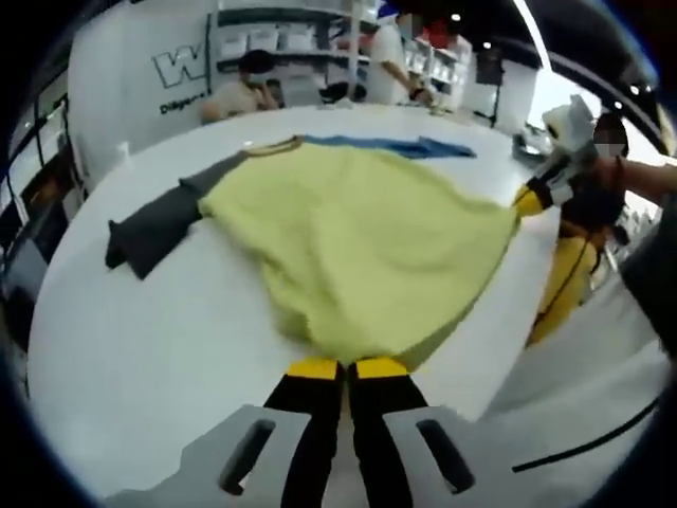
The front-to-back separation from the surface at x=372, y=348 back to the surface at x=392, y=100 is 117.1 cm.
distance from the surface at x=471, y=349 to the surface at x=208, y=167 is roughly 45.0 cm
The distance from the camera to the surface at x=253, y=336 is 13.3 cm.
Measured from the camera, the surface at x=326, y=112 sits behind the surface at x=208, y=167 by 45.5 cm.
Given the surface at x=383, y=222 and the surface at x=471, y=349, the farther one from the lens is the surface at x=383, y=222.
The surface at x=392, y=100 and the surface at x=326, y=112 sit about 82.8 cm from each other.
